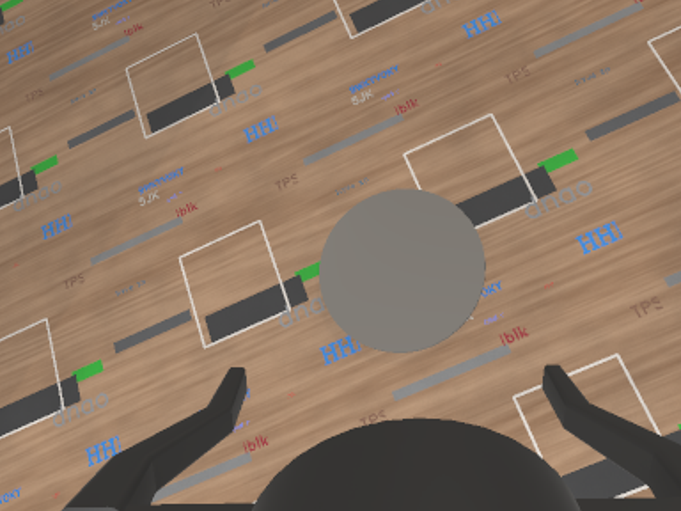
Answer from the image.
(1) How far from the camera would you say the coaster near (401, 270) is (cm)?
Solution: 35.5 centimeters
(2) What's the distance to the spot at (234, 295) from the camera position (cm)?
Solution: 38.5 centimeters
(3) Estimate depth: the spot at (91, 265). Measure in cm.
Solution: 42.3 centimeters
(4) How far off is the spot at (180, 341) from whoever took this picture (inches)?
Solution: 15.2 inches
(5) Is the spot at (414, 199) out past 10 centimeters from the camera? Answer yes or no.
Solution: yes
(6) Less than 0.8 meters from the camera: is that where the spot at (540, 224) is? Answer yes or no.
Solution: yes
